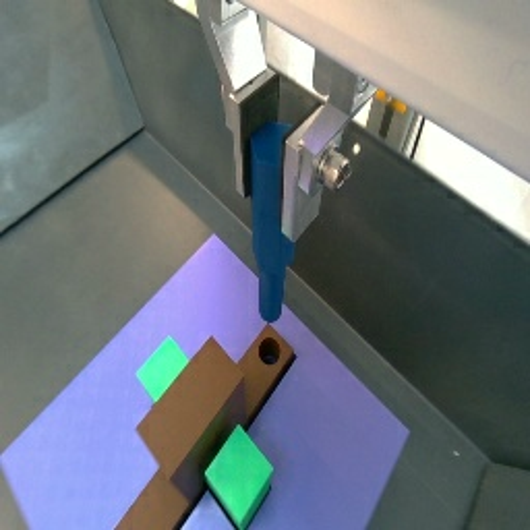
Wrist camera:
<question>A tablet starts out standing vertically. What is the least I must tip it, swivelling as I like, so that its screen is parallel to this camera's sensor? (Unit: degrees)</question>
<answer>55</answer>
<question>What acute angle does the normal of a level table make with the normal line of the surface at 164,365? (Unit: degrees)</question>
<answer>1</answer>
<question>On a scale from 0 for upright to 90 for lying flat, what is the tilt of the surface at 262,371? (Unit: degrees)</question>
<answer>88</answer>
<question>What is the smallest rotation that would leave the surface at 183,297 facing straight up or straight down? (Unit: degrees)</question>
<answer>0</answer>
